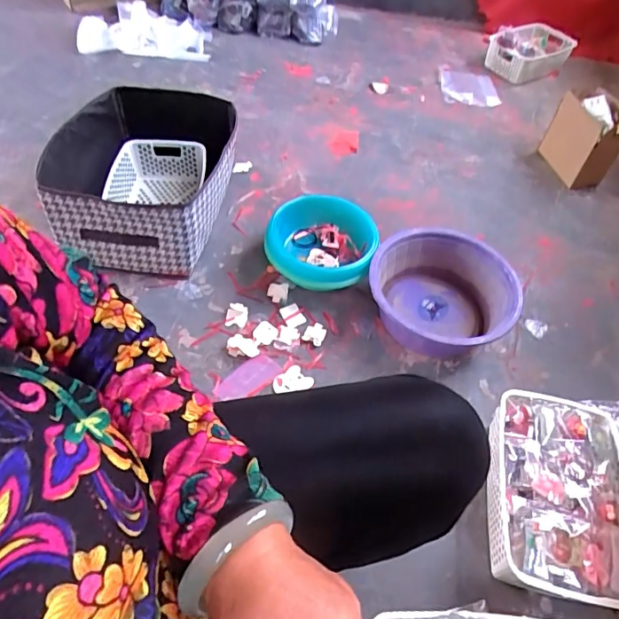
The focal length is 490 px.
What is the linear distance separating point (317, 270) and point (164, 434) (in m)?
0.714

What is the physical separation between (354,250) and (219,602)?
0.886 meters

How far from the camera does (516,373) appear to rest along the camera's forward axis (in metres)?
0.966

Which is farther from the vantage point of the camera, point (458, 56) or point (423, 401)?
point (458, 56)

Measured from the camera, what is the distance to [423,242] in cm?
104.8

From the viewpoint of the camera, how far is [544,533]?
0.691m

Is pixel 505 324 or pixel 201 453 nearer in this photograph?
pixel 201 453

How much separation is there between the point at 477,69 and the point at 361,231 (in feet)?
3.160

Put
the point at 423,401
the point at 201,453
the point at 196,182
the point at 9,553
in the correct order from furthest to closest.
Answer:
the point at 196,182 → the point at 423,401 → the point at 201,453 → the point at 9,553

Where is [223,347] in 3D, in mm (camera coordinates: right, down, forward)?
(-166, 72, 945)

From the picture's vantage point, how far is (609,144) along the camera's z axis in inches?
48.11

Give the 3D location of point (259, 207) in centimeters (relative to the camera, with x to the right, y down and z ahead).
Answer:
(-12.6, -25.6, 124.4)

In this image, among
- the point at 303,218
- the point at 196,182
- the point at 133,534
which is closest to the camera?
the point at 133,534

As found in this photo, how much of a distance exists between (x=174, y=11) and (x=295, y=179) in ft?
4.279

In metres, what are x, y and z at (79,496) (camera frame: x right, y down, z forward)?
(-0.097, 0.079, 0.209)

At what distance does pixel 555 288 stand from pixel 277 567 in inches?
41.22

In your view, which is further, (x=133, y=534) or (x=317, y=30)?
(x=317, y=30)

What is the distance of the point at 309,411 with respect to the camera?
0.421 metres

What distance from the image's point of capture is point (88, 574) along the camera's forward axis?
0.646ft

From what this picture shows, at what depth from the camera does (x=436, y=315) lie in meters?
1.042

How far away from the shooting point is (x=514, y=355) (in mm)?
984

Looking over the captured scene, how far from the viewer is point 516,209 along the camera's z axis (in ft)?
4.334
